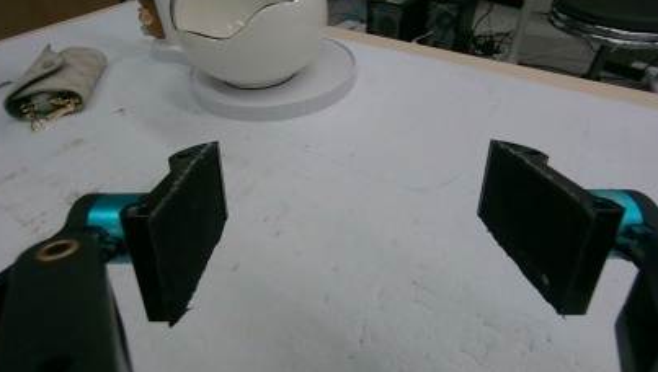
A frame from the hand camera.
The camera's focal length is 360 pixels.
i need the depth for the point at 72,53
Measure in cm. 36.6 cm
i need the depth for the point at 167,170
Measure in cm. 26.3 cm
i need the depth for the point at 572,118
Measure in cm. 29.7 cm
